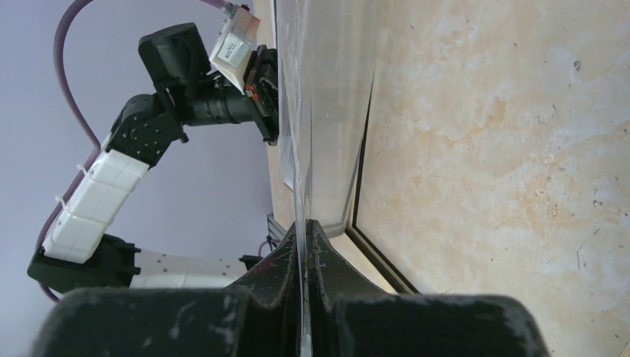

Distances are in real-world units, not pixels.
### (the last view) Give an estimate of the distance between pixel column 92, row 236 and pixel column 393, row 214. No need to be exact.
0.39 m

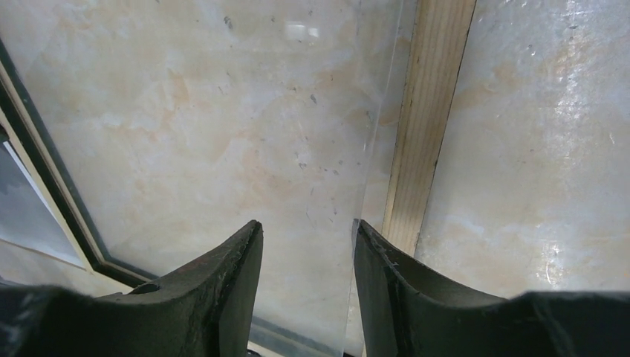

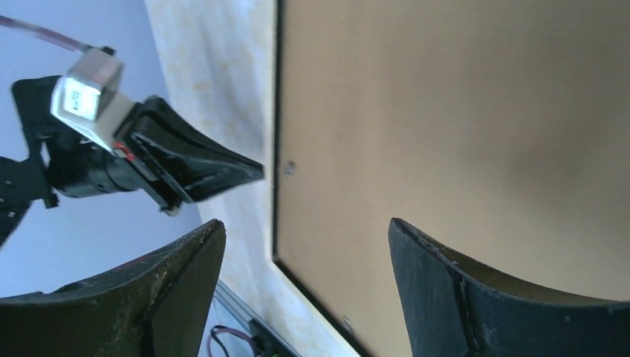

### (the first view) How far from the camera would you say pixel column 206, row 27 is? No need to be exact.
0.81 m

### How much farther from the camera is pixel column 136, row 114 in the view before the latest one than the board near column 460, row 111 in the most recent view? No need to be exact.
0.05 m

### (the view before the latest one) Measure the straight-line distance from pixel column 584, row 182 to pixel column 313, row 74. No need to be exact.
0.13 m

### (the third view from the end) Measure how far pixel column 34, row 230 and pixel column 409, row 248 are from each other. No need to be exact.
0.84 m

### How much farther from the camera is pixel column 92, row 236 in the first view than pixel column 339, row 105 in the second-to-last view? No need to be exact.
0.27 m

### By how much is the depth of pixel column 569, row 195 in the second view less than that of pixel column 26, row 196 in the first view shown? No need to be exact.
0.58 m

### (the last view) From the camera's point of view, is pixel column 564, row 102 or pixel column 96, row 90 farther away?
Pixel column 96, row 90

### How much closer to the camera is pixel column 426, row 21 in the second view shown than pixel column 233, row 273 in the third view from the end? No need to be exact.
0.47 m

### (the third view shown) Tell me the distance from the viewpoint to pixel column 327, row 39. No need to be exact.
0.23 m

